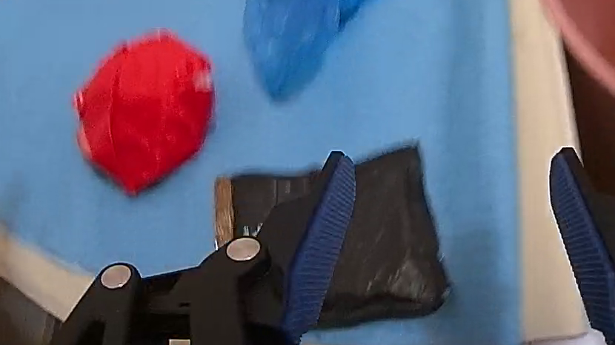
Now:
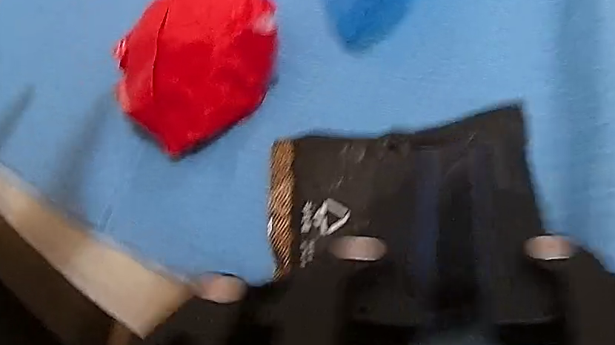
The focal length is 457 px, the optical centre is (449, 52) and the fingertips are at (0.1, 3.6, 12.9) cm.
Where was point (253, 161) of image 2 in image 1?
[199, 196]
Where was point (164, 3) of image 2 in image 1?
[116, 61]
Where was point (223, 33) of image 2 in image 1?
[169, 90]
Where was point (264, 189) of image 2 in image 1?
[209, 219]
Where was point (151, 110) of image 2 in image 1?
[110, 155]
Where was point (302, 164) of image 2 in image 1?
[240, 197]
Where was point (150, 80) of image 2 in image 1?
[108, 129]
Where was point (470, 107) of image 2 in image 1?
[375, 147]
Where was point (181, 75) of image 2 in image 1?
[135, 125]
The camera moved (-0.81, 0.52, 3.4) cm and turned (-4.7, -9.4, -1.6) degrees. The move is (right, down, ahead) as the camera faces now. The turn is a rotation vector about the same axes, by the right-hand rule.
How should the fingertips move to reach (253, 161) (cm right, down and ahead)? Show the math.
Match in image 1: (199, 196)
Lens distortion: too large to triangulate
Depth by eye ≈ 14.8 cm
Right of the camera ≈ -6.9 cm
Down from the camera ≈ 3.9 cm
Offset = (right, down, depth) − fingertips = (-6.9, 3.9, 14.8) − (0.1, 3.6, 12.9) = (-7.0, 0.3, 1.9) cm
Between the fingers? no
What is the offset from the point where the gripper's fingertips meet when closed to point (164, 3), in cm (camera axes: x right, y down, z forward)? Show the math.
Match in image 1: (116, 61)
Lens distortion: too large to triangulate
Depth by eye ≈ 16.5 cm
Right of the camera ≈ -12.1 cm
Down from the camera ≈ -2.1 cm
Offset = (right, down, depth) − fingertips = (-12.1, -2.1, 16.5) − (0.1, 3.6, 12.9) = (-12.2, -5.7, 3.6) cm
Between the fingers? no
